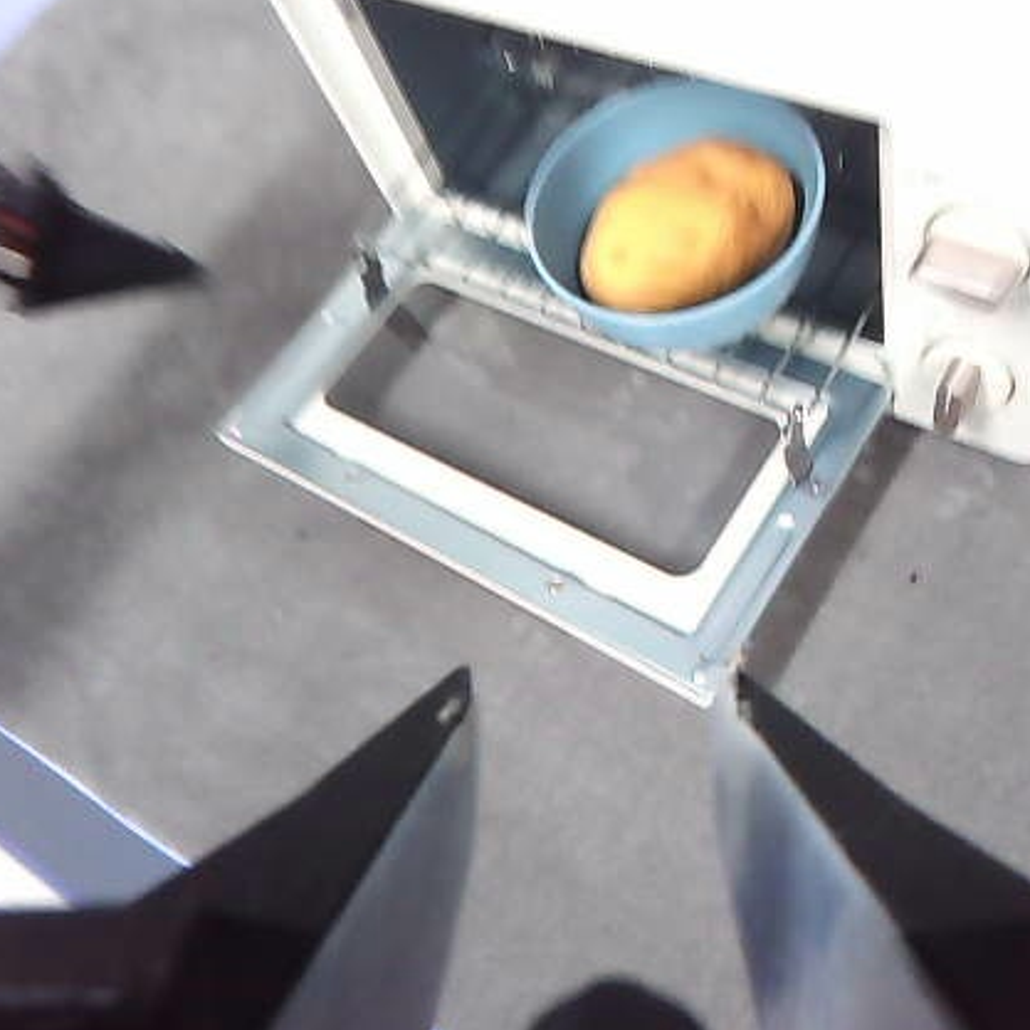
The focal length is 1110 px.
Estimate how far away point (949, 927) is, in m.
0.074
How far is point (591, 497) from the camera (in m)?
0.548
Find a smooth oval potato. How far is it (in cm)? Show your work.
Position in the image: (692, 223)
Edge pixels: (578, 274), (793, 180)
Span in the image = √((793 - 578)² + (274 - 180)²) = 235 px
Physical span ≈ 9.3 cm
Depth = focal length × physical span / span in the image = 1110 × 9.3 / 235 = 43.9 cm
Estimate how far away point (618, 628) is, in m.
0.493
